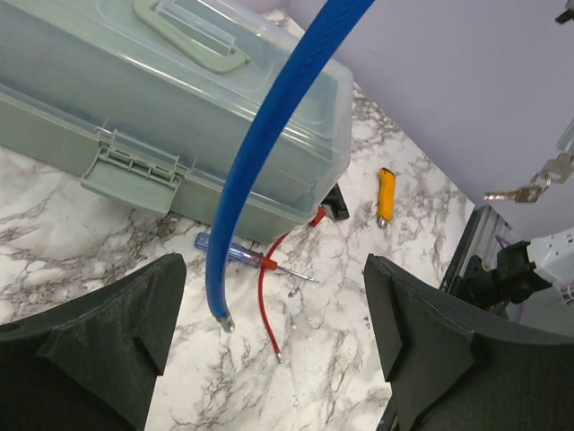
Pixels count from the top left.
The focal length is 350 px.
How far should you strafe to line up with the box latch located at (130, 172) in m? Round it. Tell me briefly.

Around 0.17 metres to the left.

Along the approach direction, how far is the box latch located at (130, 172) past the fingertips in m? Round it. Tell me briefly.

Still 0.20 metres.

